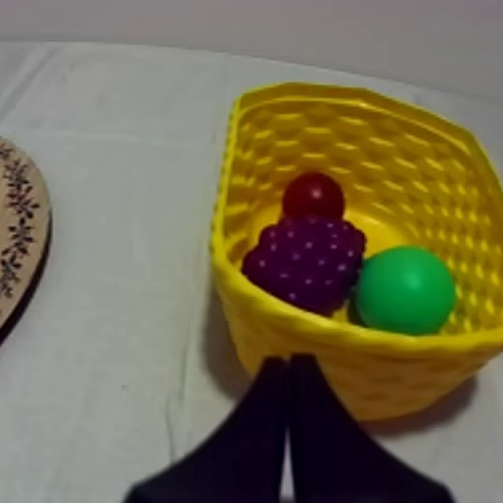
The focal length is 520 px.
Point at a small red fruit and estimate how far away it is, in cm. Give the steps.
Location: (315, 195)
Edges: (286, 193), (343, 197)
Size in pixels = √((343 - 286)² + (197 - 193)²) = 57 px
Real size ≈ 4.3 cm
Distance from the camera = focal length × real size / size in pixels = 520 × 4.3 / 57 = 39.2 cm
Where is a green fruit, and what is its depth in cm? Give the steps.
Location: (404, 285)
Edges: (357, 290), (454, 290)
Size in pixels = 454 - 357 = 97 px
Real size ≈ 6.2 cm
Distance from the camera = focal length × real size / size in pixels = 520 × 6.2 / 97 = 33.2 cm
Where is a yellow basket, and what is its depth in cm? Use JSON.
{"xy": [404, 161], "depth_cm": 40.1}
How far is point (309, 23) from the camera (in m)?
0.59
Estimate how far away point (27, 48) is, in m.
0.54
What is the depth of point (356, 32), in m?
0.60
